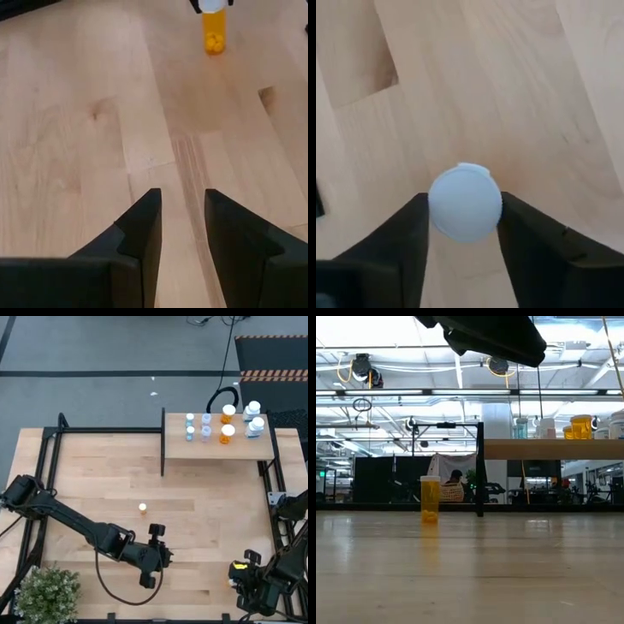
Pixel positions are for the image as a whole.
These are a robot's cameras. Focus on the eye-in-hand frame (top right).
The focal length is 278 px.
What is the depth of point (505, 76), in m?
0.152
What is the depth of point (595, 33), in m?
0.143
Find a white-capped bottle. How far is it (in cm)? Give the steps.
Position in the image: (465, 201)
Endpoints: (465, 162), (465, 241)
Apparent span = 241 - 162 = 79 px
Actual span ≈ 2.8 cm
Distance = focal length · actual span / apparent span = 278 · 2.8 / 79 = 9.9 cm
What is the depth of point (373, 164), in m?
0.168
